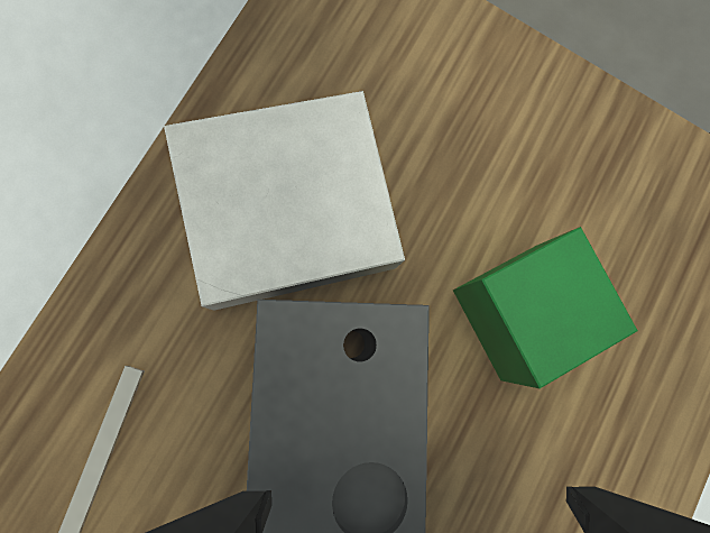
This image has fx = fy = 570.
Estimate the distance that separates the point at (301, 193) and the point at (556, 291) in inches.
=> 4.9
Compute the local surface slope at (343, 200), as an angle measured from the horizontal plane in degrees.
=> 0
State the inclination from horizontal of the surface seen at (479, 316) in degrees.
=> 90
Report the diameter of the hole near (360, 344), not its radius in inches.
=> 0.5
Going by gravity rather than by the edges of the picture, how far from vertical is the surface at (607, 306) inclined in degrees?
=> 90
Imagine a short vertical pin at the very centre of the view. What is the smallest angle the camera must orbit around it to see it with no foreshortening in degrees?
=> 81
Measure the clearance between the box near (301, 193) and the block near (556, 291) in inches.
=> 1.3
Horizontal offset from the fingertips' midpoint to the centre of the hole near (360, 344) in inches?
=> 1.7
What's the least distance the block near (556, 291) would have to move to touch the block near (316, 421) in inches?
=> 1.1
